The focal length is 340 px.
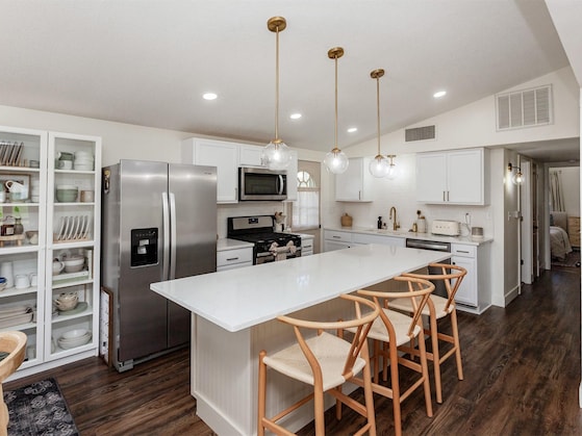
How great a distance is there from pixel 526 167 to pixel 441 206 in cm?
154

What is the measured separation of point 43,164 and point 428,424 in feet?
11.3

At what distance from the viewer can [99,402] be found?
2407mm

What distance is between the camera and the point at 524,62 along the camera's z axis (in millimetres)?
3374

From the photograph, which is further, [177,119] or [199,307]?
[177,119]

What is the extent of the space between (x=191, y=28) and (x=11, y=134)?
1.74 m

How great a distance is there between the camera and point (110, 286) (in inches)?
117

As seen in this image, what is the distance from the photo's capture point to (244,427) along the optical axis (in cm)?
187

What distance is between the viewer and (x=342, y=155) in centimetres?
268

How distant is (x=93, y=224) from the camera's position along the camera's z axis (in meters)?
3.13

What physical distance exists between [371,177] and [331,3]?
3664mm

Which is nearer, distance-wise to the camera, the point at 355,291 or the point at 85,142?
the point at 355,291

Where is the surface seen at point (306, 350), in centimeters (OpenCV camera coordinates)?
(7, 57, 146)

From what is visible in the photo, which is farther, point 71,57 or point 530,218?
point 530,218

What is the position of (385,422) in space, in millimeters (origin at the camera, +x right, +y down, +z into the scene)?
(603, 1303, 2151)

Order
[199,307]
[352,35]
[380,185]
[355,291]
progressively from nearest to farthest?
1. [199,307]
2. [355,291]
3. [352,35]
4. [380,185]

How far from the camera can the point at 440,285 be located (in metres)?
4.35

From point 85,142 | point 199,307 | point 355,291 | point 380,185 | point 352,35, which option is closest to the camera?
point 199,307

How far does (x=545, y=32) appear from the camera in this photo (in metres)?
2.81

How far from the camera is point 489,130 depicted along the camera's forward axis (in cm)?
418

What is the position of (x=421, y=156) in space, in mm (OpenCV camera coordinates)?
(1844, -871, 4789)

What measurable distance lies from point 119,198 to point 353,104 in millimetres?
2680

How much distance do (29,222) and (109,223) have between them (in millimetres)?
649
